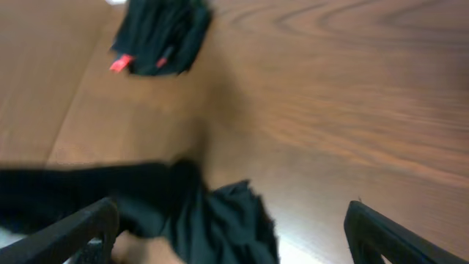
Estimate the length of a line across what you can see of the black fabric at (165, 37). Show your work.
Real span ≈ 22.4 cm
Opposite edges: (115, 37), (204, 37)
Span in the image = 204 - 115 = 89 px
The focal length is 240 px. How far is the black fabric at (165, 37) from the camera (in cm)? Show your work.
Depth = focal length * real span / span in the image = 240 * 22.4 / 89 = 60.4 cm
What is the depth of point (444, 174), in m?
0.311
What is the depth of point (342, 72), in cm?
41.0
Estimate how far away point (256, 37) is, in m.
0.521
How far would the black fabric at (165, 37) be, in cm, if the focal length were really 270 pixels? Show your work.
Depth = focal length * real span / span in the image = 270 * 22.4 / 89 = 68.0 cm
